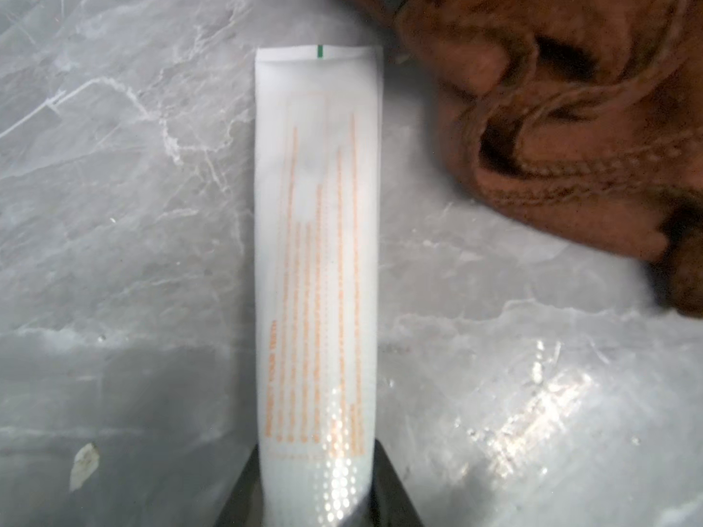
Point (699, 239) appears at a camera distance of 0.102 metres.
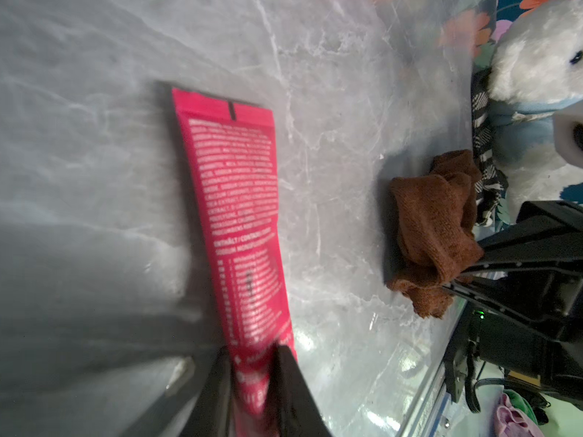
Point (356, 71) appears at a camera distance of 0.155 metres.
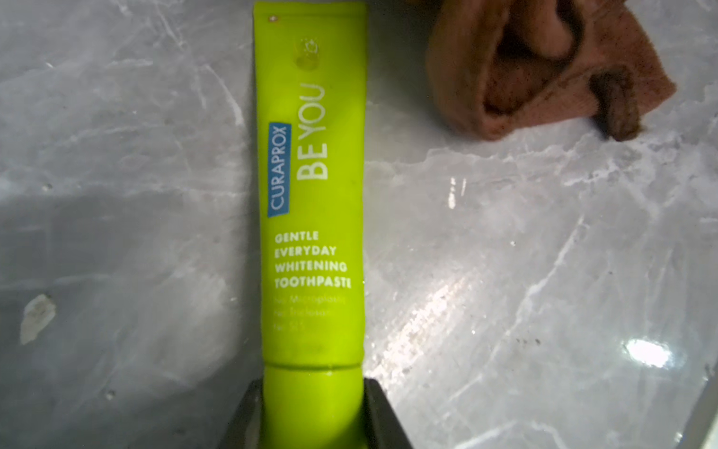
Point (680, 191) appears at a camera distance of 0.170 metres.
